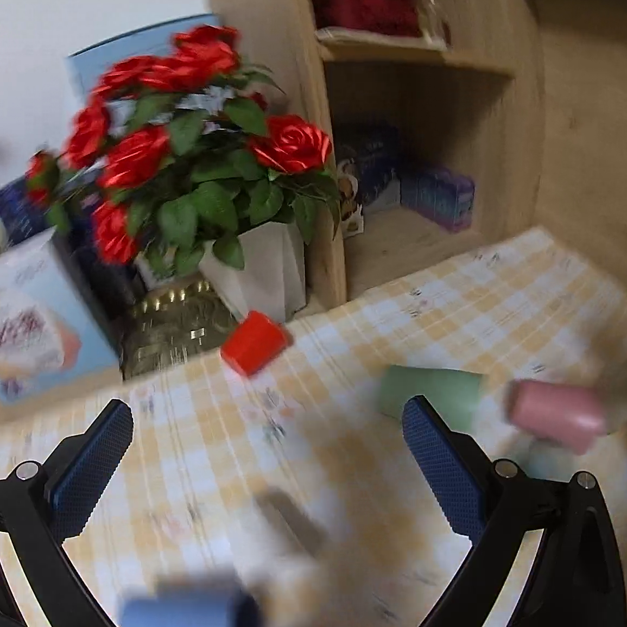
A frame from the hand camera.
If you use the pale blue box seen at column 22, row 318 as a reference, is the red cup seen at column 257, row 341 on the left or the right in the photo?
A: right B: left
A: right
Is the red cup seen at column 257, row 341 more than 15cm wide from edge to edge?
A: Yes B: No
B: No
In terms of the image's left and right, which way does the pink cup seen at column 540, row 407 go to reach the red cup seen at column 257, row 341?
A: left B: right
A: left
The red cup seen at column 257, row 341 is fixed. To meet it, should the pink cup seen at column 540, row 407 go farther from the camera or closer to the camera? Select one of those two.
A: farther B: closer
A: farther
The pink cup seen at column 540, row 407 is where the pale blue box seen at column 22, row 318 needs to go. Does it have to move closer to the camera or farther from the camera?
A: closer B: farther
A: closer
